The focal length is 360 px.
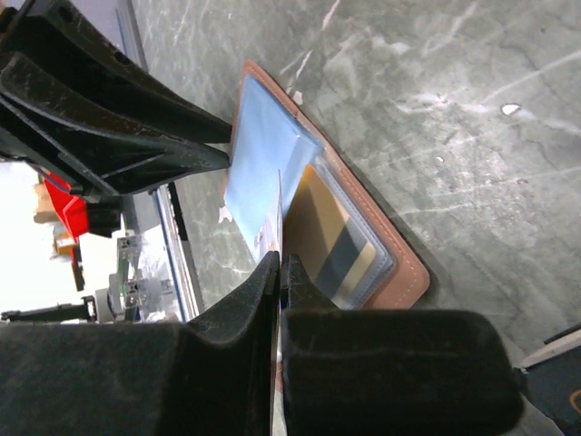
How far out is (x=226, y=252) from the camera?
0.953ft

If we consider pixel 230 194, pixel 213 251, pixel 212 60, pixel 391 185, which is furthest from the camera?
pixel 213 251

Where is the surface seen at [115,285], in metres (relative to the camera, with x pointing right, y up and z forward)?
(-0.545, -0.211, 1.065)

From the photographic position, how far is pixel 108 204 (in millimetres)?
872

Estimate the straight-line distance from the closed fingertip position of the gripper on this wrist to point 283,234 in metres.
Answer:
0.039

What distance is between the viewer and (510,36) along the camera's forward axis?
9.2cm

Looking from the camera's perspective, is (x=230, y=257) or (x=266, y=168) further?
(x=230, y=257)

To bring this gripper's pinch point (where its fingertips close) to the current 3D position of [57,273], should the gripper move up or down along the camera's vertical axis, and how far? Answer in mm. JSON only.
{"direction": "down", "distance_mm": 419}

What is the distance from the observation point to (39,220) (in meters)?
2.578

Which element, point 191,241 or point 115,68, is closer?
point 115,68

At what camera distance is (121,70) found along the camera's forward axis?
8.23 inches

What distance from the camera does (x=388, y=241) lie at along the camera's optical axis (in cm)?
13.1

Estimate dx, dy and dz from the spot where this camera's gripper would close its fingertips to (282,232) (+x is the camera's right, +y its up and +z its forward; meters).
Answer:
(-0.005, 0.008, 0.039)

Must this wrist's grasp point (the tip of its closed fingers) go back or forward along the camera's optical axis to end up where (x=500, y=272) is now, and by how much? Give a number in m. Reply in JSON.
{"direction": "back", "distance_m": 0.049}

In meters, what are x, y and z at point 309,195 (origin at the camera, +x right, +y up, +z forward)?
(0.006, 0.009, 0.169)

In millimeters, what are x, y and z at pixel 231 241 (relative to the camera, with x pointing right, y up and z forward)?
(-52, -20, 279)

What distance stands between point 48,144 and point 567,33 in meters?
0.245

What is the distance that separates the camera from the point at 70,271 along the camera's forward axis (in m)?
2.663

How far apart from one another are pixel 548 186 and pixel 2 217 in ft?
10.687

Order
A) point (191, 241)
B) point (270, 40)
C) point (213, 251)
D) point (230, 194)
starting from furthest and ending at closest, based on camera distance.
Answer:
point (191, 241), point (213, 251), point (230, 194), point (270, 40)

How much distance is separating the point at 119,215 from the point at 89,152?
78.7 cm

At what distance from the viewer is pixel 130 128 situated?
202 mm

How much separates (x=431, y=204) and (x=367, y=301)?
4.7 cm

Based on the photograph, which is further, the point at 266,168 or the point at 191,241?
the point at 191,241

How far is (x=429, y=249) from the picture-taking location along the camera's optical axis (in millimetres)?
121

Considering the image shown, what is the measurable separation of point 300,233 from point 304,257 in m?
0.012

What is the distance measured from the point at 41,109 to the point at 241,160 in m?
0.105
